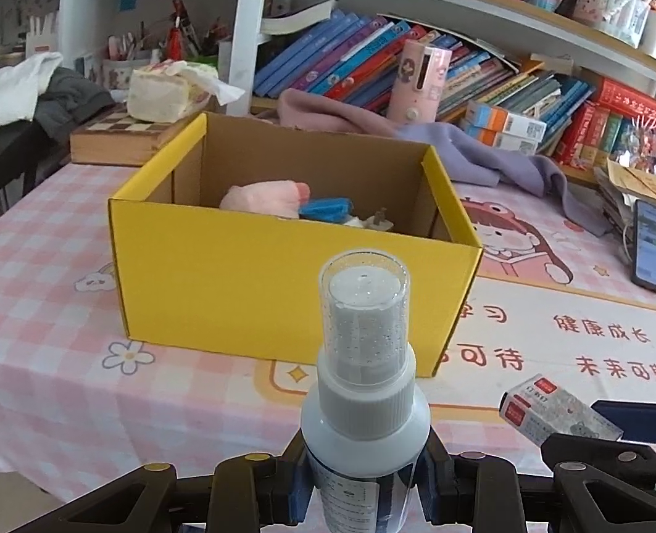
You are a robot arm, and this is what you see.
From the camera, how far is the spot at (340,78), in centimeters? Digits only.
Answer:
80.3
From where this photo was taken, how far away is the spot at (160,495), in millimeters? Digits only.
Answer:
77
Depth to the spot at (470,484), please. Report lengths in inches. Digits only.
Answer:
3.6
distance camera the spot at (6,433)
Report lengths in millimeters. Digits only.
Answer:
331
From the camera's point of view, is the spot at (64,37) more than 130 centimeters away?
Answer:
No.
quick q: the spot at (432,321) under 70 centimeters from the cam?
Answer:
Yes.
